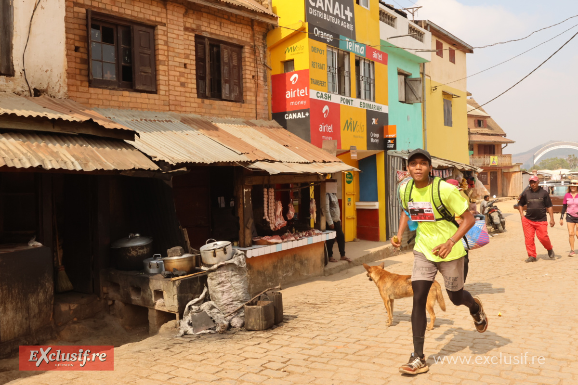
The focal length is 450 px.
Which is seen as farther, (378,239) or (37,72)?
(378,239)

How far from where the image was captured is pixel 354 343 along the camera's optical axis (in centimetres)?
553

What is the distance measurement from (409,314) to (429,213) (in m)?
2.75

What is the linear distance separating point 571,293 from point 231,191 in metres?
6.74

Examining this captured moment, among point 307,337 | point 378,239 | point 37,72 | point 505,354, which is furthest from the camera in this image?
point 378,239

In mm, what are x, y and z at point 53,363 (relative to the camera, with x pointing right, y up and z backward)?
(-2883, -2098, -5566)

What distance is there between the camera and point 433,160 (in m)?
17.4

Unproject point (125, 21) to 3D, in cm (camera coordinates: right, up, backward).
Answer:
(-325, 340, -902)

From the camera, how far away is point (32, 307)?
6133 mm

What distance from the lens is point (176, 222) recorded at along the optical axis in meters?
7.71

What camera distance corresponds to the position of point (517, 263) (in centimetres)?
1117

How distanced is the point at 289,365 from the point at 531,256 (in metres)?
8.74

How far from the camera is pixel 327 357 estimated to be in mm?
5059

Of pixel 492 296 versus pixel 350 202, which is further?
pixel 350 202

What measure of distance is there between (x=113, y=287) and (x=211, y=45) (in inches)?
239

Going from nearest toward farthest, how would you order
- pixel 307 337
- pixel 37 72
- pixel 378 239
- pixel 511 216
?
pixel 307 337 → pixel 37 72 → pixel 378 239 → pixel 511 216

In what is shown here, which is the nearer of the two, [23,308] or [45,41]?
[23,308]

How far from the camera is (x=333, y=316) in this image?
6.89 metres

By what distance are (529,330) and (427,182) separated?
2651mm

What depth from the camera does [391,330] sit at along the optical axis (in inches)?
236

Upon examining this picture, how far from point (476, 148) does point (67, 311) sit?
41.5 m

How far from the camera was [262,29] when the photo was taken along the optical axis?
11680mm

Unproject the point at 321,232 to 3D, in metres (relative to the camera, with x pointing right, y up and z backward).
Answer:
(0.76, -0.93, -10.62)
